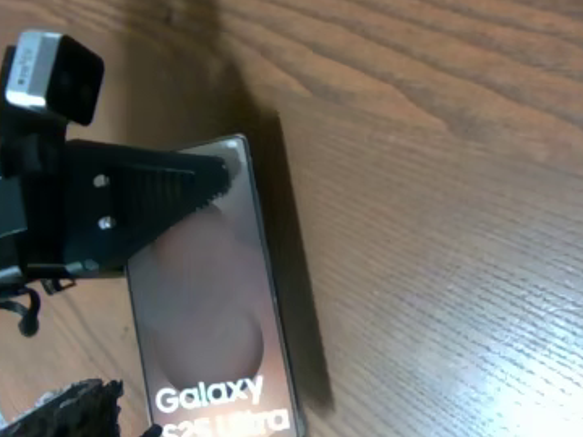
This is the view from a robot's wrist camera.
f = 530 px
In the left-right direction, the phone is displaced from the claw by 79 mm left.
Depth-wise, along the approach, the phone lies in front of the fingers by 150 mm.
